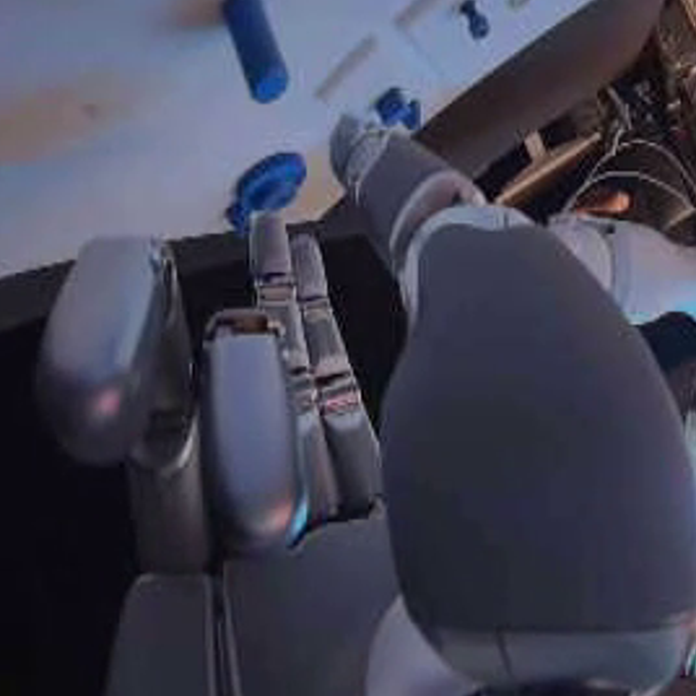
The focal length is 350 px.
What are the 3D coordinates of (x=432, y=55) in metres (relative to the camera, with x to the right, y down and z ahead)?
(0.057, -0.172, 0.214)

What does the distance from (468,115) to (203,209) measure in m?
0.309

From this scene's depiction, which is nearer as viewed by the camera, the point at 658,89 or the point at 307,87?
the point at 307,87

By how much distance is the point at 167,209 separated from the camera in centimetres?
23.5

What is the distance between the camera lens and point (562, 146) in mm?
1364

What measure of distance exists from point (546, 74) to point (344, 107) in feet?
0.989

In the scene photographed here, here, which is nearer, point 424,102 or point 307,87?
point 307,87

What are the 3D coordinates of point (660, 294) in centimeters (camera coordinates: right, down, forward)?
(41.0, -4.9, 33.8)

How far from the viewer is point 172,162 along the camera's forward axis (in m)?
0.193

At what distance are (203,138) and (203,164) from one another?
0.025m

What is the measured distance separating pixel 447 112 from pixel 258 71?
0.955ft

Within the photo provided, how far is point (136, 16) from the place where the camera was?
0.097 m

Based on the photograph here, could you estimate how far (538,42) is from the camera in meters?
0.256

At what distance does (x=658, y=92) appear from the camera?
424 millimetres

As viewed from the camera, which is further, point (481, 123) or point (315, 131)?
point (481, 123)

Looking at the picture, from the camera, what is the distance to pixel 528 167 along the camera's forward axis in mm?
1486

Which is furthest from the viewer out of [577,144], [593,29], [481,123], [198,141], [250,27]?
[577,144]

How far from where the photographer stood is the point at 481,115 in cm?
38.3

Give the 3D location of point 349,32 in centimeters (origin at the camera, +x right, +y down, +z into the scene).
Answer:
(-0.4, -14.2, 16.5)

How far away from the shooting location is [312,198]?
37.7cm

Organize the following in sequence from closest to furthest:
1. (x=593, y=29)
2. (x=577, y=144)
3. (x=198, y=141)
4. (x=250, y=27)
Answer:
1. (x=250, y=27)
2. (x=198, y=141)
3. (x=593, y=29)
4. (x=577, y=144)

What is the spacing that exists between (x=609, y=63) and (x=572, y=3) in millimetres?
307

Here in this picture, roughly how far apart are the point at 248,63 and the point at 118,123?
80mm
